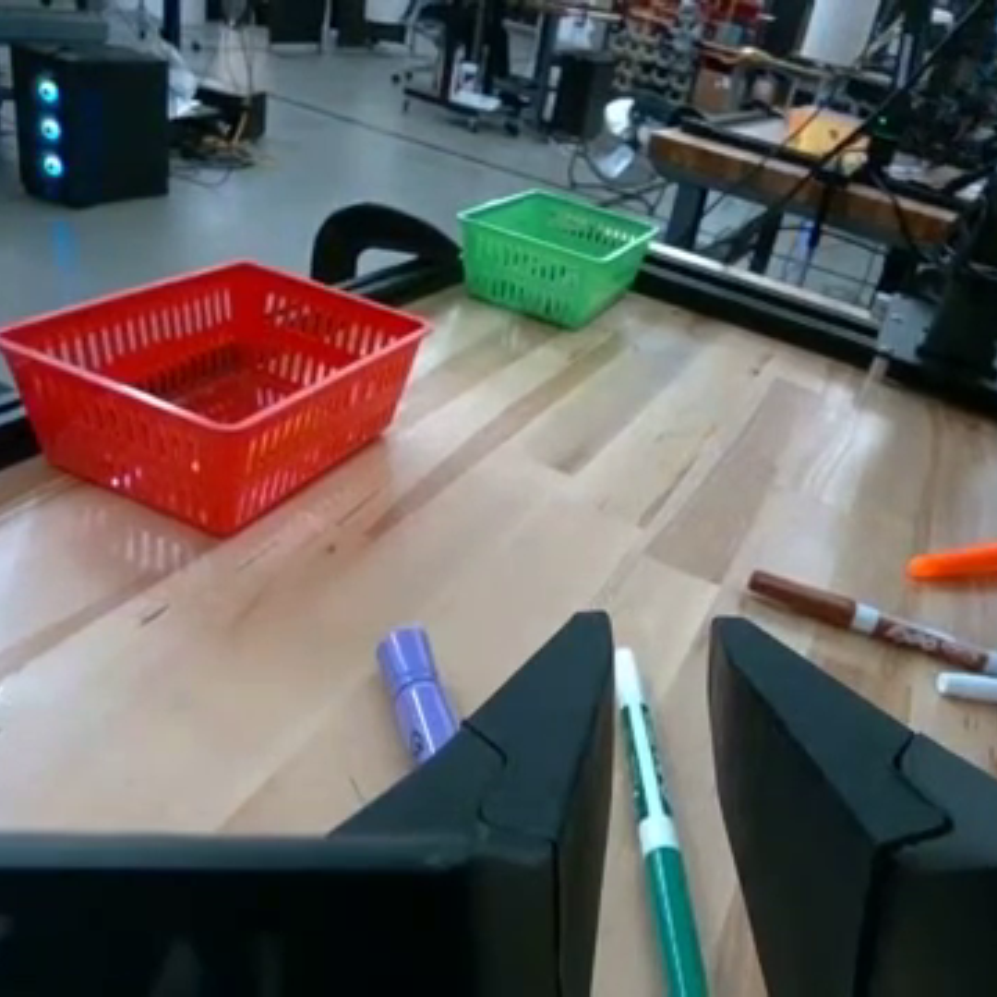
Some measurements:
If the gripper picked up the purple marker @ (408, 663), would it bring it closer to the camera or farther from the camera to place it at the red basket @ (211, 383)?
farther

Would the green marker @ (666, 873) come within reach after the fingertips travel 0.23m straight toward it? Answer yes or no.
yes

gripper close to the red basket @ (211, 383): should it move right or left to line up?
left

When the green marker @ (666, 873) is moved to the purple marker @ (408, 663), does it go right or left in the photo?
left

Tell me whether the green marker @ (666, 873) needs to go down or up in the image to reach the red basket @ (211, 383).
up

